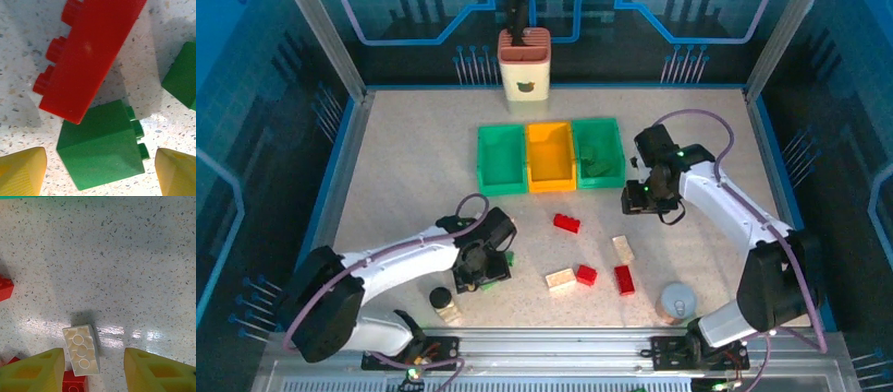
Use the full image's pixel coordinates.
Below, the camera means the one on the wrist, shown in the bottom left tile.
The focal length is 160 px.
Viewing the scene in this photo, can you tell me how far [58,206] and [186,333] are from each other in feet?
0.680

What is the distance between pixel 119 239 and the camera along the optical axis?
17.9cm

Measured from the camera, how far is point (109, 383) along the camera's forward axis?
223 mm

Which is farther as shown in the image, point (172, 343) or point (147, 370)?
point (172, 343)

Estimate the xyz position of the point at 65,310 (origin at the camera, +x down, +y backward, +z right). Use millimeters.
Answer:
(21, -205, -41)

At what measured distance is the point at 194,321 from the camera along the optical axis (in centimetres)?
19.1

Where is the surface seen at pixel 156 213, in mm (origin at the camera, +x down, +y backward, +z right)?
(-83, -169, 60)

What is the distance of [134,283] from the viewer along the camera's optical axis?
0.617 feet

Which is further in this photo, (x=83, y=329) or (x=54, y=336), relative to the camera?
(x=54, y=336)

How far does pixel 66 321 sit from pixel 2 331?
0.318 ft

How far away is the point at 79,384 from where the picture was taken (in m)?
0.202

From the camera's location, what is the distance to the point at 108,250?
0.600 feet

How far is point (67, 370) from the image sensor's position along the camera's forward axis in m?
0.225

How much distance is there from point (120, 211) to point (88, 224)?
0.037 m

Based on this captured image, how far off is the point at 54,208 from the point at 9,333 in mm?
175

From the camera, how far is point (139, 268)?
7.24 inches
